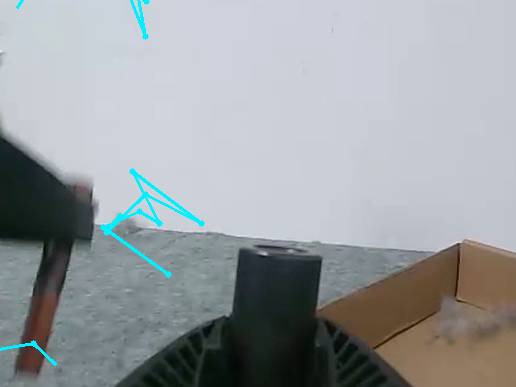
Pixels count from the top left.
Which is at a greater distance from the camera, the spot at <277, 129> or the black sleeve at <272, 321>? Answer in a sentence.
The spot at <277, 129> sits farther back.
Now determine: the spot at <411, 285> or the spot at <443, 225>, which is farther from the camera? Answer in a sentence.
The farther one is the spot at <443, 225>.
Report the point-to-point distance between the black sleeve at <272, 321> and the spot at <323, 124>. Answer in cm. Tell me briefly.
approx 32.8 centimetres
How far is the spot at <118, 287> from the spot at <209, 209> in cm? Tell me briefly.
~12.5 centimetres
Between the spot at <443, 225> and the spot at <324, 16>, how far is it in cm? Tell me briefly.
Around 17.8 centimetres, point to point.
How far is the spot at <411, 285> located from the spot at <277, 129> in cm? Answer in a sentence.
That's roughly 19.7 centimetres.
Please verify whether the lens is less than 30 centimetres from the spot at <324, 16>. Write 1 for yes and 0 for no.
0
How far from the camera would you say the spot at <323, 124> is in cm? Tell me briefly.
43.0 centimetres from the camera.
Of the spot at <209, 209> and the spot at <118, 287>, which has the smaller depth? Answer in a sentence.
The spot at <118, 287> is closer.
